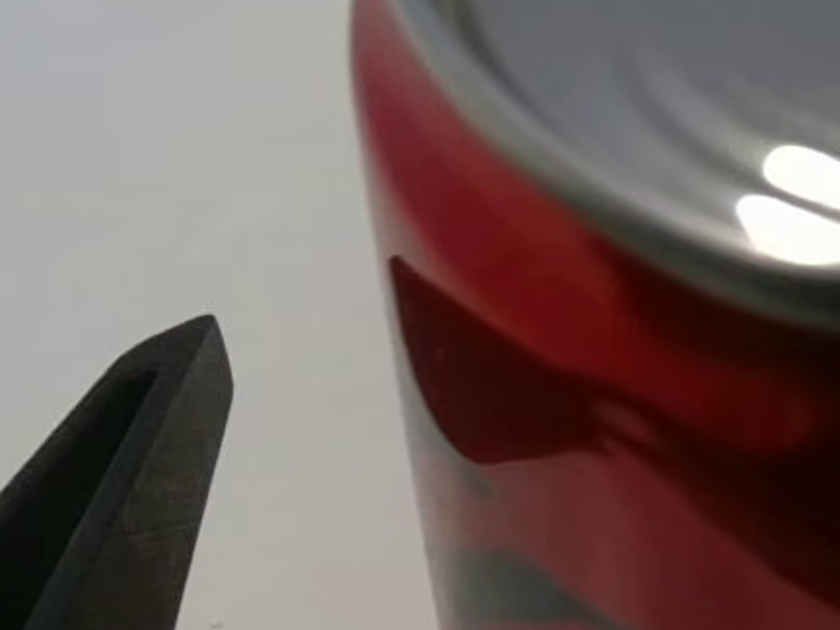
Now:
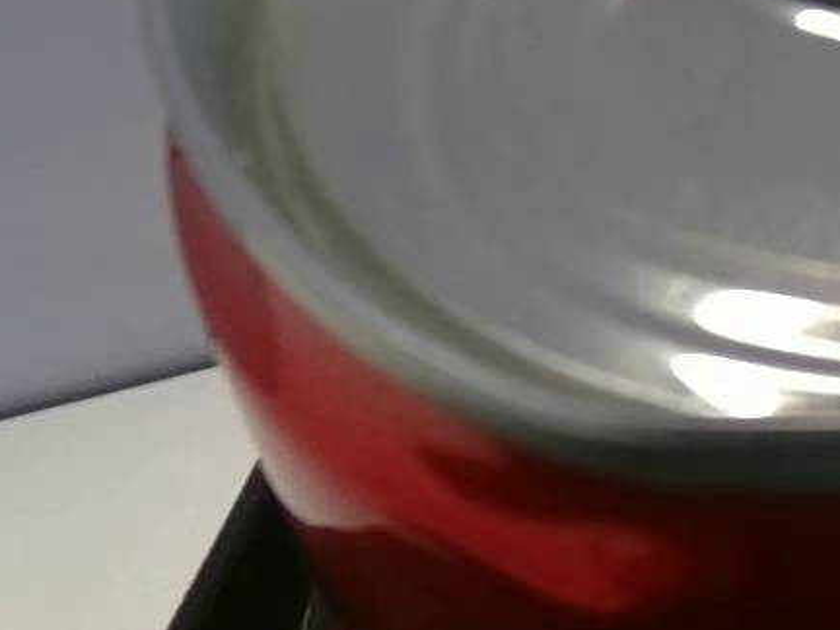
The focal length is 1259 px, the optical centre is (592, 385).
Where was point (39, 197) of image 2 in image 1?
out of view
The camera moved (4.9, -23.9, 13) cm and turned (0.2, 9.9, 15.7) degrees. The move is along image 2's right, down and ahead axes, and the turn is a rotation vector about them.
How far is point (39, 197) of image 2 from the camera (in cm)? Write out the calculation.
Match in image 1: out of view, so can't triangulate
Depth ≈ 19.6 cm
